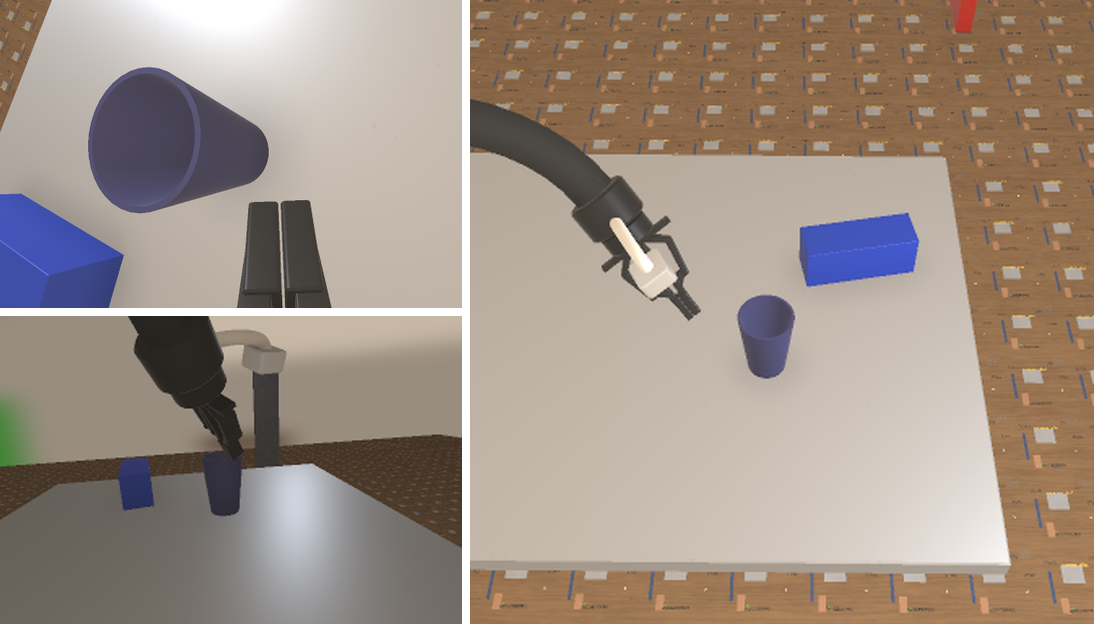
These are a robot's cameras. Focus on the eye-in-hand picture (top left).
Fingertip proximity: the block or the cup? Answer in a sentence.
The cup, it's closer.

